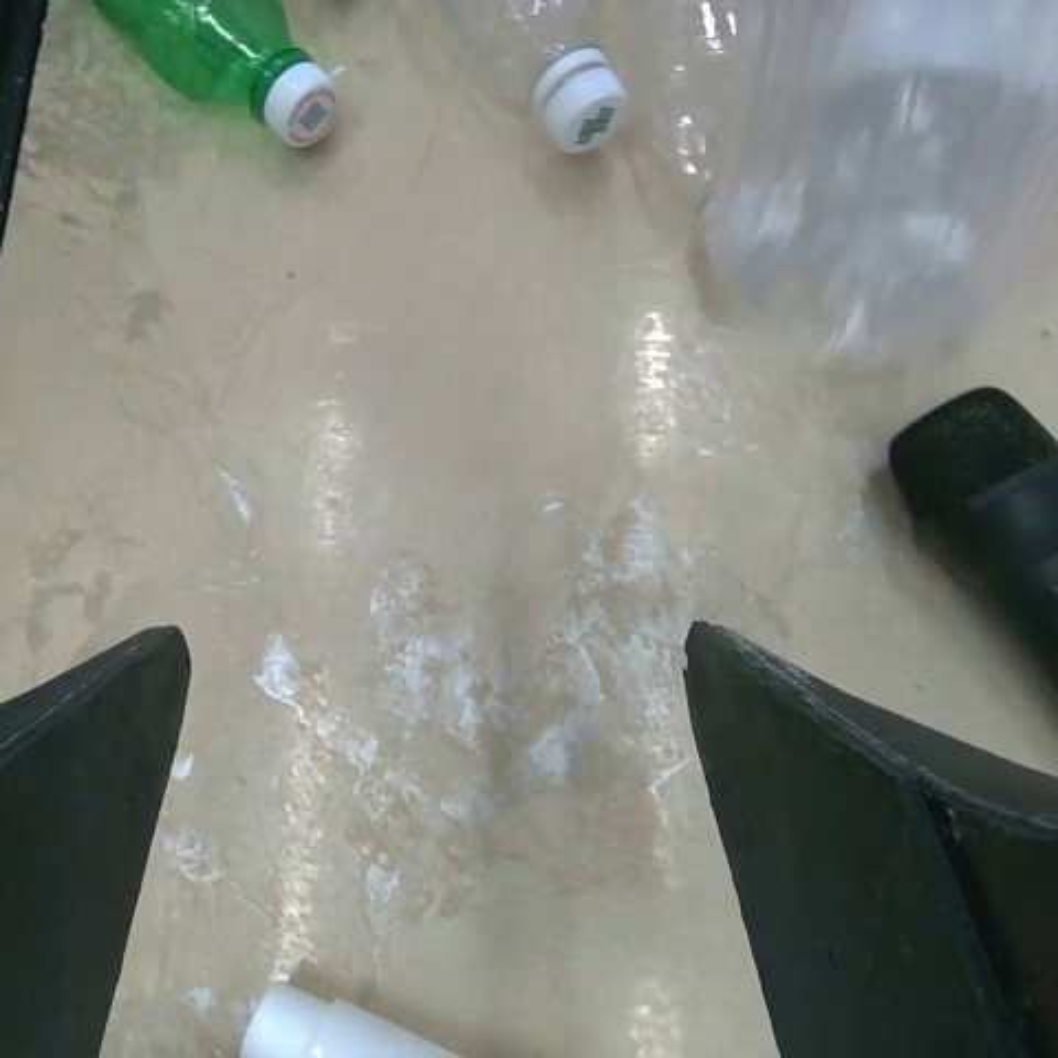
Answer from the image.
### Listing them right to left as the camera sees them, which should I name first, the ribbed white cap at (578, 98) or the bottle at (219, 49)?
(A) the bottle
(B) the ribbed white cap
B

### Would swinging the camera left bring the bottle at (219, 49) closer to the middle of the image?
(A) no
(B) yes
B

